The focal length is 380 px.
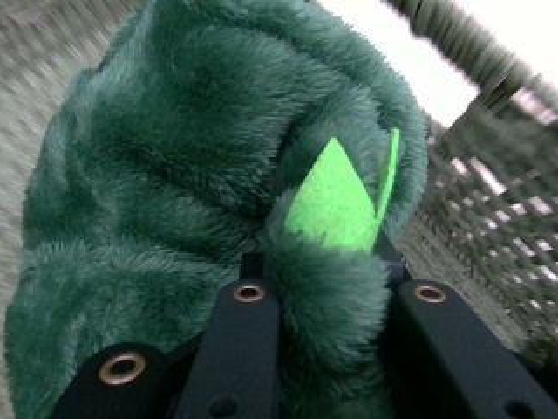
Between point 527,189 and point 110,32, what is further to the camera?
point 110,32

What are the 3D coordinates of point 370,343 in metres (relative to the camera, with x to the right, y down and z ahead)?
(0.018, 0.026, 0.074)

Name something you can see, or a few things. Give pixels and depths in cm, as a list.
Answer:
- toy (201, 201): 11.1 cm
- woven wall (523, 254): 15.3 cm

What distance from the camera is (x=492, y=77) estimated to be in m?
0.108

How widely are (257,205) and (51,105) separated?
0.189 m

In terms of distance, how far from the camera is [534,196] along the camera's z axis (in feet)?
0.413

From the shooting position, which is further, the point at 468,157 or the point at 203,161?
the point at 468,157

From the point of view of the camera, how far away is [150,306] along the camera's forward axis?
0.320 ft

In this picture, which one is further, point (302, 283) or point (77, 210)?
point (77, 210)

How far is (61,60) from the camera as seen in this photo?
0.775 ft

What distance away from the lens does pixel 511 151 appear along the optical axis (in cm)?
12.1

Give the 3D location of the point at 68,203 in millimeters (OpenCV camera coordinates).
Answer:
(-69, -2, 125)

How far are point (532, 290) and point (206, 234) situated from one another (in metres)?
0.147

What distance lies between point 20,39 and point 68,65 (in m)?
0.038

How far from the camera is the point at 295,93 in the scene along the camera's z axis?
9.7cm

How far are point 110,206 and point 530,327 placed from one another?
20.1 cm

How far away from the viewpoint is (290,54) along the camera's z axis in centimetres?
9.5

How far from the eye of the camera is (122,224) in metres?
0.117
